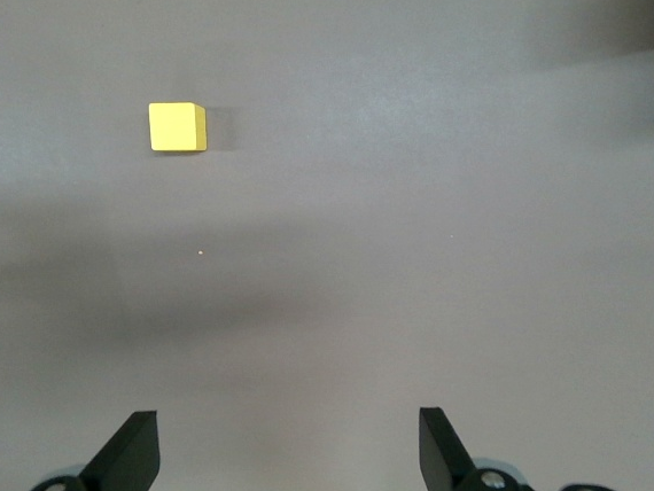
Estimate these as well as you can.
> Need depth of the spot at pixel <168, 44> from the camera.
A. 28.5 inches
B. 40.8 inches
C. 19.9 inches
C
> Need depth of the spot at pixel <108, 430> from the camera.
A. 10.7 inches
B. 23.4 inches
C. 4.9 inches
B
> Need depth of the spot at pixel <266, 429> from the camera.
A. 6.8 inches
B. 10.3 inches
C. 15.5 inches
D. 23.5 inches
D
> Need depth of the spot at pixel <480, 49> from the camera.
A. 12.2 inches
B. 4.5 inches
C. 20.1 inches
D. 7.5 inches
C
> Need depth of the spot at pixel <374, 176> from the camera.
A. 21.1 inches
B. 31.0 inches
A
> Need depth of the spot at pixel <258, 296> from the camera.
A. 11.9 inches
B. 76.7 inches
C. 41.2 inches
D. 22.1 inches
D
